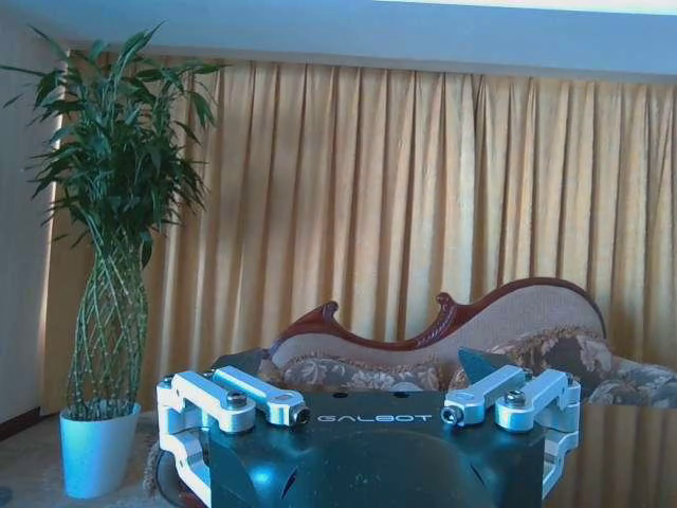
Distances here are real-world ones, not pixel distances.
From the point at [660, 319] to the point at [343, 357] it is 212.1 cm.
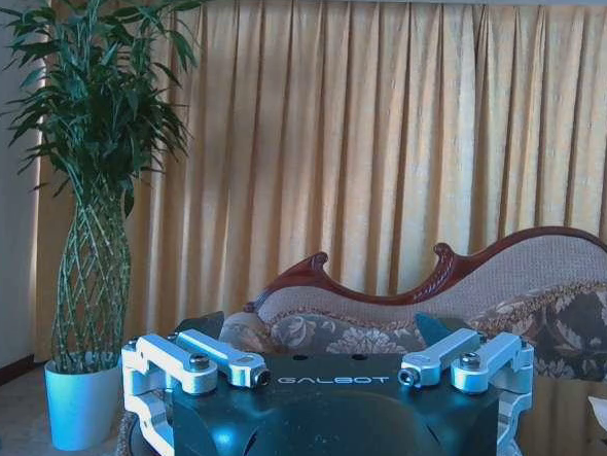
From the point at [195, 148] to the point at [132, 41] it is 72.9 cm.
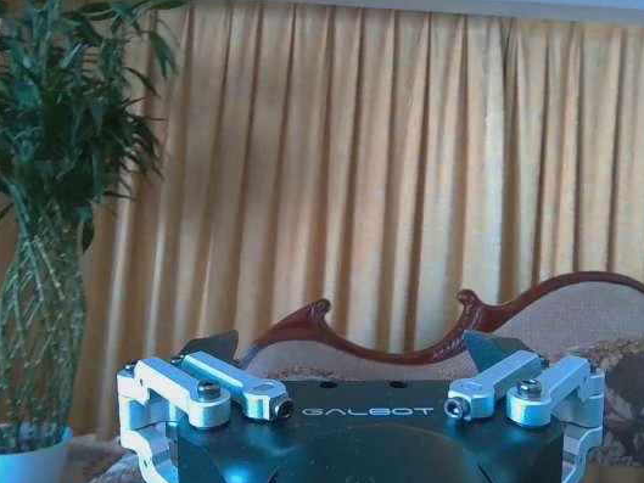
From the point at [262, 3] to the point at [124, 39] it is 85.0 cm.
